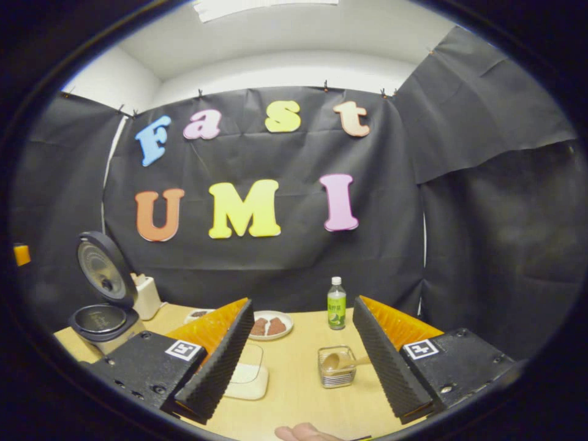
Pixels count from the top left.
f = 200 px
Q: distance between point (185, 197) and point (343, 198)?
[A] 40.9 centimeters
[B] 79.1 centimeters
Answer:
[B]
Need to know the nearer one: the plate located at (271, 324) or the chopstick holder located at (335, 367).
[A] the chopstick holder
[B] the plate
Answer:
[A]
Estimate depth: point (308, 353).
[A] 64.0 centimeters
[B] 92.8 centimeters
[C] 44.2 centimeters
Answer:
[C]
